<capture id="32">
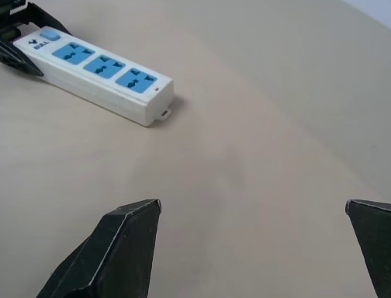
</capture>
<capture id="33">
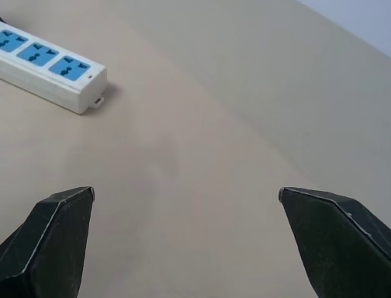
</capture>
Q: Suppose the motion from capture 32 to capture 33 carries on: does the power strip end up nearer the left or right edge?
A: left
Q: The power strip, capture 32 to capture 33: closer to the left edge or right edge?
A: left edge
